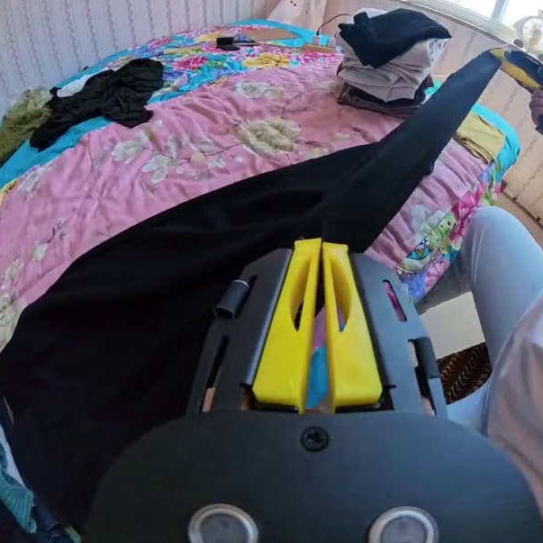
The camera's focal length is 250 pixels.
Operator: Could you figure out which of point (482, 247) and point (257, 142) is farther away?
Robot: point (257, 142)
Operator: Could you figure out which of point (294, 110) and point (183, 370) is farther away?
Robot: point (294, 110)
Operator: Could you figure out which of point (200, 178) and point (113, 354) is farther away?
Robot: point (200, 178)
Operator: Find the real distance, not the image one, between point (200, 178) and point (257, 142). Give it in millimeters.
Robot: 183 mm
